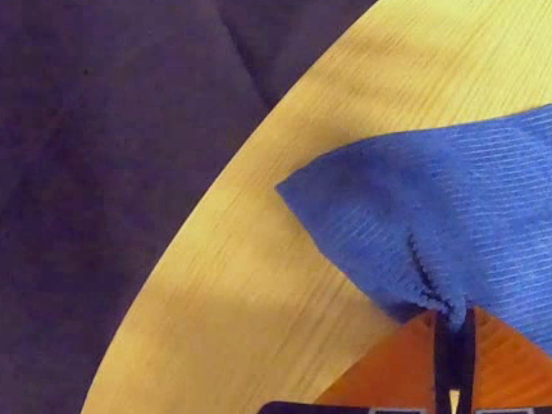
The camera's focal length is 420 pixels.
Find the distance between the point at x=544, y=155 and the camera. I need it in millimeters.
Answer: Looks like 176 mm.
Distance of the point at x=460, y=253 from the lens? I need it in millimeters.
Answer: Close to 173 mm.
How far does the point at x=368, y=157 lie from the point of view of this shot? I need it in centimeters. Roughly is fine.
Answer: Looks like 21 cm.
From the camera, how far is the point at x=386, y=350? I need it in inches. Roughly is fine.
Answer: Somewhere near 4 in.
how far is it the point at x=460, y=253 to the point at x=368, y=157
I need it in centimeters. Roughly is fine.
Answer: It's about 7 cm.
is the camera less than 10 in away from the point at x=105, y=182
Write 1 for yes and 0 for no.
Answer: 0
